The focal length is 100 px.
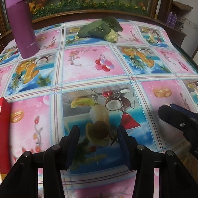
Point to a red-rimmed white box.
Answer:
(4, 130)

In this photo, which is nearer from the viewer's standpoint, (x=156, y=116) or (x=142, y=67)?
(x=156, y=116)

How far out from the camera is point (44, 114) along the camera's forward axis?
0.466 feet

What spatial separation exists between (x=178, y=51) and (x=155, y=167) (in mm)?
486

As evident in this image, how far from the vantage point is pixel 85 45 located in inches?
10.09

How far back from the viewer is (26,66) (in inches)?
8.18

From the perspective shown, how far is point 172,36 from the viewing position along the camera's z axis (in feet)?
2.941

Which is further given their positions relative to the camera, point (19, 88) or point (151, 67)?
point (151, 67)

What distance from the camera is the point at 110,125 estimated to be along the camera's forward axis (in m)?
0.139

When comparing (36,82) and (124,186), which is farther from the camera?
(36,82)

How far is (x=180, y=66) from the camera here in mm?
249

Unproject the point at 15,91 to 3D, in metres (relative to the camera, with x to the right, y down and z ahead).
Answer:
(-0.171, -0.017, 0.163)

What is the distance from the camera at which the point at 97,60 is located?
21.7cm

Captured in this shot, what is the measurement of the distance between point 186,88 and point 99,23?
30.4cm

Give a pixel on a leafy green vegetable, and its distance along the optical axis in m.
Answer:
(99, 29), 0.252 m

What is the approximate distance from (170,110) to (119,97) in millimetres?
86

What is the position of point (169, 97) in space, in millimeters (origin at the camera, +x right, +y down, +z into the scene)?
(140, -4, 172)

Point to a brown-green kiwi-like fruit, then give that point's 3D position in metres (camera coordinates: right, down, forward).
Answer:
(97, 135), at (-0.002, 0.048, 0.130)

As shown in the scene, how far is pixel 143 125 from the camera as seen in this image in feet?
0.457

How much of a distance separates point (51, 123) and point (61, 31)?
325mm

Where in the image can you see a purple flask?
[21, 24]
